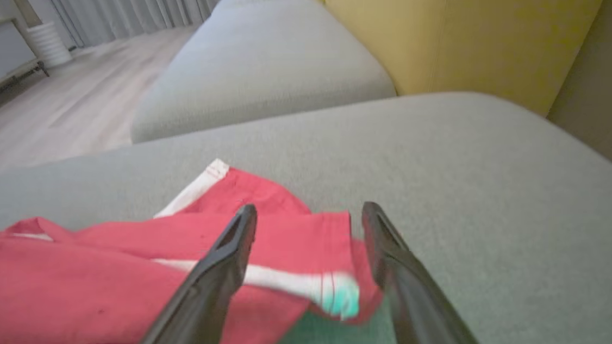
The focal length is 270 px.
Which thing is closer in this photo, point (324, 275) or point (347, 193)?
point (324, 275)

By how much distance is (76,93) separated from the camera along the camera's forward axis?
1803mm

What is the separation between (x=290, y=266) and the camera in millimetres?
142

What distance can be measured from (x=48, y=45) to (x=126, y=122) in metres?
2.029

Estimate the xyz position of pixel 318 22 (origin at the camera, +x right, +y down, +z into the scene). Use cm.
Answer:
(3.9, -46.1, 85.0)

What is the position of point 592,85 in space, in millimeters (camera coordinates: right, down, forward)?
(524, -159, 476)

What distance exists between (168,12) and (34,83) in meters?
1.561

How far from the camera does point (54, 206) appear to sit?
266mm

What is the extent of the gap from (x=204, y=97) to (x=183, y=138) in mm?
201

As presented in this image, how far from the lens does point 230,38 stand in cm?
77.6

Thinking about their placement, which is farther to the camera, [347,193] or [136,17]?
[136,17]

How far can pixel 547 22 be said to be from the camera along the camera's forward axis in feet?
1.406

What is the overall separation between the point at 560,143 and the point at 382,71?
355mm

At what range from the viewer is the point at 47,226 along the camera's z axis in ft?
0.663

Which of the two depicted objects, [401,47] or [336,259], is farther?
[401,47]

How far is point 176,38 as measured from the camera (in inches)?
105.39

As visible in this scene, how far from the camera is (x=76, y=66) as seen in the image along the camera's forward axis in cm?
242.3

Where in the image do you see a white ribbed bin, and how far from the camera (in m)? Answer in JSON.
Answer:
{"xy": [46, 44], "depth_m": 2.388}
